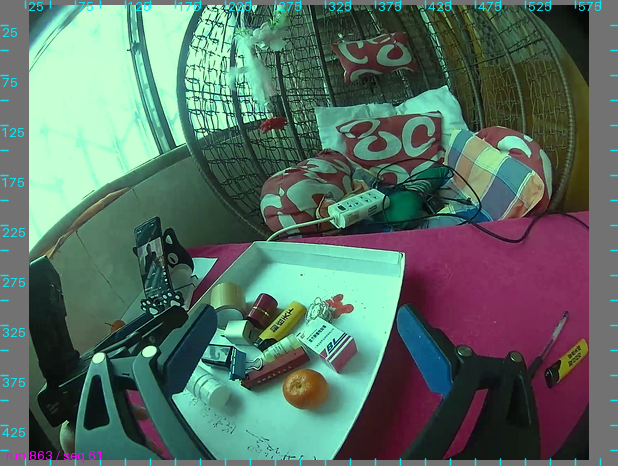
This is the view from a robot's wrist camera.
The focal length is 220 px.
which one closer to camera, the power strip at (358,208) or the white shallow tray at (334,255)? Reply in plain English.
The white shallow tray is the nearer one.
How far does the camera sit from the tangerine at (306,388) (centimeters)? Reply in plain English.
About 15.3 cm.
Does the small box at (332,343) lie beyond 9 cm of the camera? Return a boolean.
True
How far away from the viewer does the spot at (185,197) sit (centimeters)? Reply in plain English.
That's 56.7 cm.
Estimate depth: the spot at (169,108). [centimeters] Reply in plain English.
Roughly 56.4 cm.
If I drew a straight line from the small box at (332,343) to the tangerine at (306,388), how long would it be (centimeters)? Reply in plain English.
Close to 5.0 cm.
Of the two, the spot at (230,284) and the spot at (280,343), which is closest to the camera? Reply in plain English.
the spot at (280,343)
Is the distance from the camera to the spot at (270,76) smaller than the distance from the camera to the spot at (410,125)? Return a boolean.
True
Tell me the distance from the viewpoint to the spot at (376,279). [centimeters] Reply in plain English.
Depth: 27.1 cm.
